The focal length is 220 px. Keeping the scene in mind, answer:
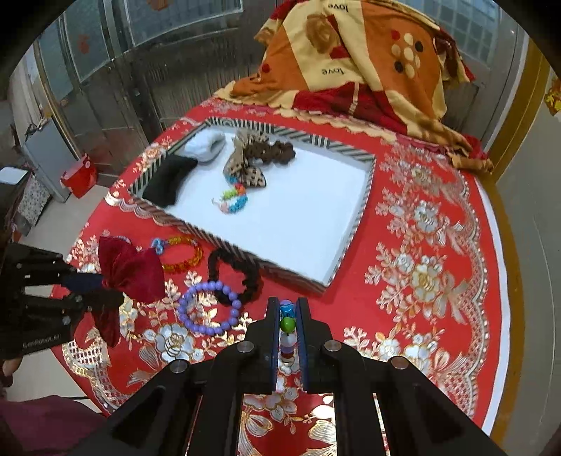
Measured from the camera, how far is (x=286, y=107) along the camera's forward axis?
1.395ft

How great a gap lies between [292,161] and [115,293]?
30.2 cm

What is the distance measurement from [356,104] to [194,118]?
39.4 centimetres

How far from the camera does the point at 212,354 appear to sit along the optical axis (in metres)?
0.195

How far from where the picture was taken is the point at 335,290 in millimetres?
230

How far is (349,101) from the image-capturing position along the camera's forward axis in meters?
0.412

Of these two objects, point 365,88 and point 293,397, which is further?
point 365,88

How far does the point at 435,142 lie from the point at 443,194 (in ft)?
0.586

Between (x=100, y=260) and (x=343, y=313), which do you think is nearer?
(x=100, y=260)

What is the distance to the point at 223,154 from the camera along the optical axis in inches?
13.47

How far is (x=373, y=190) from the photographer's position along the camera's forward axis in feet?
0.992

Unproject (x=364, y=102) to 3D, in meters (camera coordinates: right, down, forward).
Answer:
(0.201, -0.360, 0.415)

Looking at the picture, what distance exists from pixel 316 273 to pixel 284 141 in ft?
0.790

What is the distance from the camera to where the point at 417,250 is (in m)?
0.251

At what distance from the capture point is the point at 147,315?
0.213m

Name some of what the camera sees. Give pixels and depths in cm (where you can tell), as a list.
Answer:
- striped white-floored tray (360, 206)
- white pouch (205, 146): 29.3 cm
- amber bracelet (182, 254)
- multicoloured bead bracelet (288, 324)
- black scrunchie (235, 274): 24.0 cm
- purple bead bracelet (209, 309)

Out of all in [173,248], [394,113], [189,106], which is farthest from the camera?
[189,106]

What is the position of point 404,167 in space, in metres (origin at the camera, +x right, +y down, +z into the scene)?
(0.226, -0.152, 0.336)
